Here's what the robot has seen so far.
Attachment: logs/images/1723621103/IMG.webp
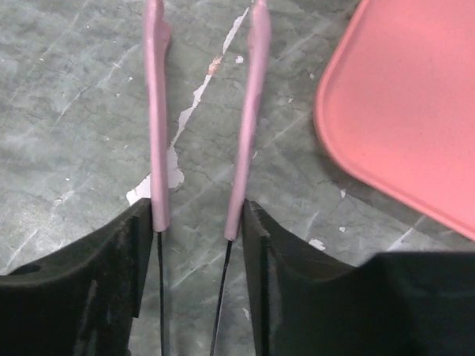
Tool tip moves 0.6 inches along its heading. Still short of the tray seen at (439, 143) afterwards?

Yes

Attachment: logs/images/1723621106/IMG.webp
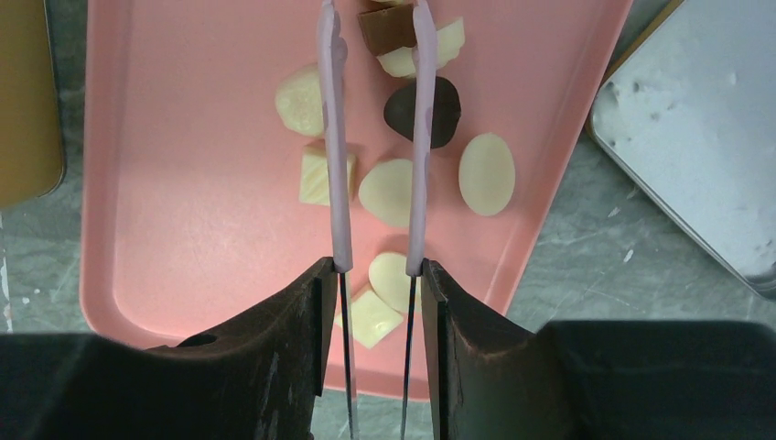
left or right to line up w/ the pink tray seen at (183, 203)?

Left

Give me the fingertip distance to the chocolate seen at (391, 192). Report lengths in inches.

Around 2.0 inches

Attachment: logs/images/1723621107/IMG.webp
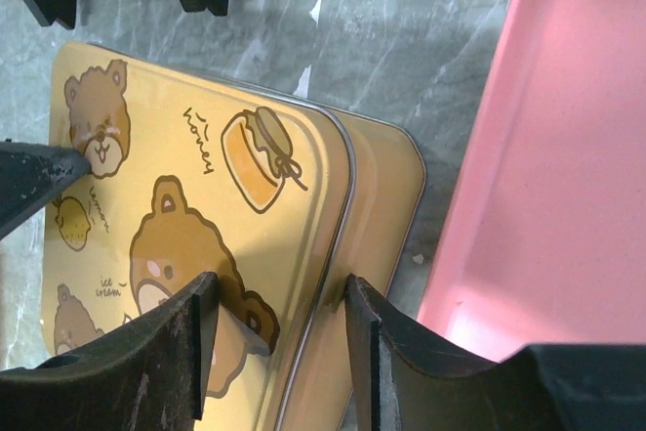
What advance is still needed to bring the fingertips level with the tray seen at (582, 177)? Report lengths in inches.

Around 0.8 inches

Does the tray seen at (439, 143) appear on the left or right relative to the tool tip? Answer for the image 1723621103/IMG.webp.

Right

